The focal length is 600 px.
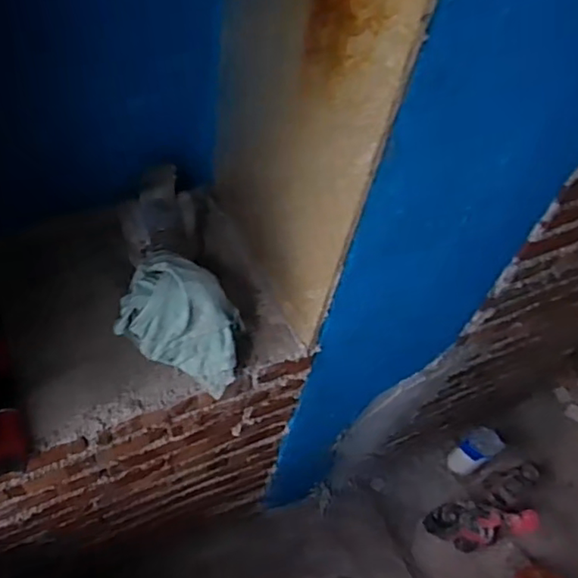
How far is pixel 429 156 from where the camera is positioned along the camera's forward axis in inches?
23.34

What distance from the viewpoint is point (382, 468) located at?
1.605 meters

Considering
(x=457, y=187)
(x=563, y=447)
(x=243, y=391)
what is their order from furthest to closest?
(x=563, y=447)
(x=243, y=391)
(x=457, y=187)

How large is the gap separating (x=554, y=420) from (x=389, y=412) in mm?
774

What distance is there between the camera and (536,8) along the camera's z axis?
0.515m

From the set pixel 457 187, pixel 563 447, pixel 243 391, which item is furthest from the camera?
pixel 563 447

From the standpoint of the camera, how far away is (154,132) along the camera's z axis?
0.865 metres

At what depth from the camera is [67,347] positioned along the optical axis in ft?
2.632

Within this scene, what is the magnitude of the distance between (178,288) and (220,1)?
13.95 inches

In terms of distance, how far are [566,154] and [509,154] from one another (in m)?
0.106

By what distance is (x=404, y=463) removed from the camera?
1633 mm

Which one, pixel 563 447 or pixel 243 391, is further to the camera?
pixel 563 447

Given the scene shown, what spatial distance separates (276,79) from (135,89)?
262mm

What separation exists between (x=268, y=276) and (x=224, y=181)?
16.9 centimetres

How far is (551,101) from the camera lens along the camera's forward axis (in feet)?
2.078

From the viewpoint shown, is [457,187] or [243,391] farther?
[243,391]

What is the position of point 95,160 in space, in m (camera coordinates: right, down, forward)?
(-0.288, -0.183, 0.839)

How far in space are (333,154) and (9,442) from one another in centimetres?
47.2

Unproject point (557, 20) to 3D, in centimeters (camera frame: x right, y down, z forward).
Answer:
(20.5, -21.2, 54.2)

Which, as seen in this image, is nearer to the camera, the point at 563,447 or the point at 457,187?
the point at 457,187

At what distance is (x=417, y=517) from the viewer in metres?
1.591

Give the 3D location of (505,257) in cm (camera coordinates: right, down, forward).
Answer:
(28.3, -3.8, 89.5)

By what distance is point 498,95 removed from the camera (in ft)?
1.900
